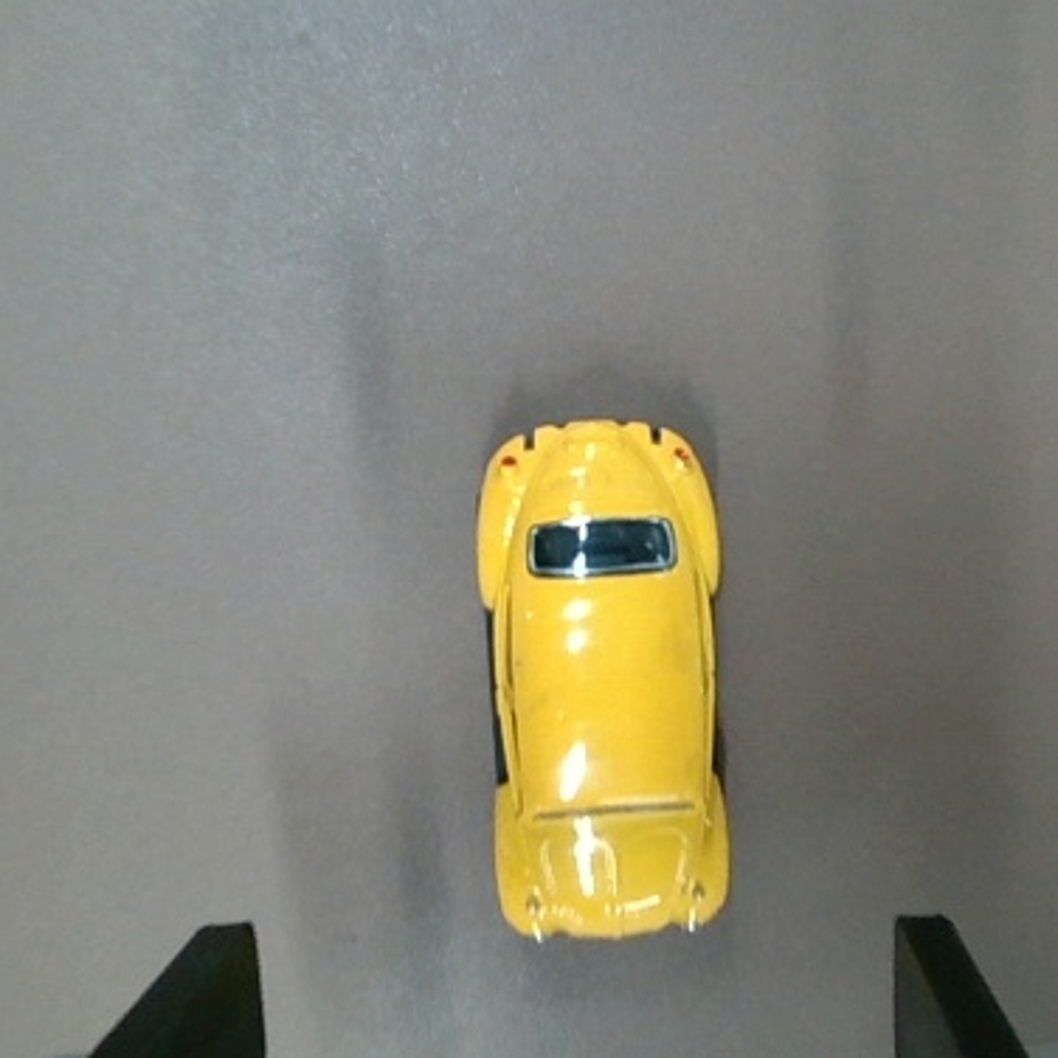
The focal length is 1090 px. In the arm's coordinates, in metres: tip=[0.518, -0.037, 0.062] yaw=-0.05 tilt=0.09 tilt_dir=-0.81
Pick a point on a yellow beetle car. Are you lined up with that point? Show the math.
Yellow beetle car: pixel (600, 682)
Spot straight below the gripper: (579, 814)
Error right in the picture ≈ 0.004 m
Error up in the picture ≈ 0.025 m
Picture right, in the arm's axes = (cos(yaw), sin(yaw)) = (cos(-0.05), sin(-0.05)) = (0.999, -0.050)
Picture up, in the arm's axes = (-sin(yaw), cos(yaw)) = (0.050, 0.999)
Move = error right × picture right + error up × picture up = 0.004 × (0.999, -0.050) + 0.025 × (0.050, 0.999) = (0.005, 0.025) m
Target = tip + move = (0.518, -0.037) + (0.005, 0.025) = (0.523, -0.012) m
Distance to move = √(0.005² + 0.025²) = 0.025 m
Lined up (within 0.02 m)? 0.025 ≥ 0.02, so no
